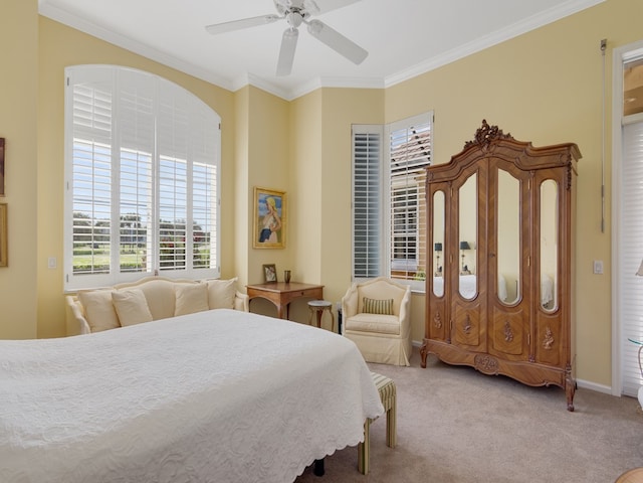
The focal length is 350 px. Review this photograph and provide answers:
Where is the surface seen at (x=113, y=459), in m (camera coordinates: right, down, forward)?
(-0.60, 0.63, 1.01)

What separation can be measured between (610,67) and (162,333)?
4205 millimetres

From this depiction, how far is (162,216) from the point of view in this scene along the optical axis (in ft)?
13.6

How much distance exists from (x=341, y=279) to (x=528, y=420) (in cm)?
264

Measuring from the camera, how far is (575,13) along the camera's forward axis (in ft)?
10.7

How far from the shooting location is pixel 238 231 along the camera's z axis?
191 inches

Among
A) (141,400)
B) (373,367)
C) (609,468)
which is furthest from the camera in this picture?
(373,367)

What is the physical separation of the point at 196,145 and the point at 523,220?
382cm

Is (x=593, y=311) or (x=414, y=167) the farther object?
(x=414, y=167)

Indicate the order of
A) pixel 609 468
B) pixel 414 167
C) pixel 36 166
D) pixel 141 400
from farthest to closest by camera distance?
1. pixel 414 167
2. pixel 36 166
3. pixel 609 468
4. pixel 141 400

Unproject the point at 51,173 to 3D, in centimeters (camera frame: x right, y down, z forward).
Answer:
(-258, -65, 335)

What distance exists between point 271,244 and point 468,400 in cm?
310

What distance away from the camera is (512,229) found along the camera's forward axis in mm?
3197

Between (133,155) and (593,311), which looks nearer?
(593,311)

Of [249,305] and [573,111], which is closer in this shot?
[573,111]

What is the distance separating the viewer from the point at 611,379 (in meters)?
3.07

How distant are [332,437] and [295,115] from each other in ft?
14.8

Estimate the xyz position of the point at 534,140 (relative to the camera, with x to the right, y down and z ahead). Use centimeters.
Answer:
(215, -102, 353)

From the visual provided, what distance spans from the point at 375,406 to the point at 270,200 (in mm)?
3494

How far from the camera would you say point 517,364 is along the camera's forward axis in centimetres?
310

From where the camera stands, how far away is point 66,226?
3.44m

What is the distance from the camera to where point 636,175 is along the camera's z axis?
3.03m

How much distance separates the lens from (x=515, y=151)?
10.3ft
